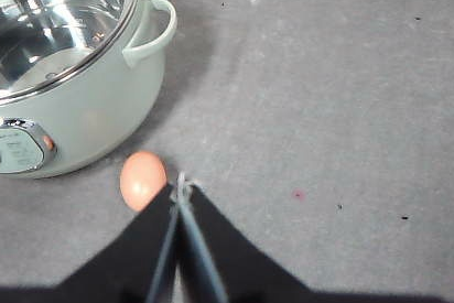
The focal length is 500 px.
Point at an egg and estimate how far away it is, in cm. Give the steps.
Position in the image: (143, 175)
Edge pixels: (122, 196), (159, 159)
Size in the image = √((159 - 122)² + (196 - 159)²) = 52 px
True size ≈ 4.7 cm
Depth = focal length × true size / size in the image = 500 × 4.7 / 52 = 45.2 cm
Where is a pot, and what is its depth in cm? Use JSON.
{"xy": [25, 46], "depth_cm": 56.9}
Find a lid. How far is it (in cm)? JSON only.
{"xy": [15, 13], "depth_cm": 54.3}
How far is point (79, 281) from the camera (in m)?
0.08
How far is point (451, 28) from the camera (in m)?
0.54
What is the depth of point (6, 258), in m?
0.46
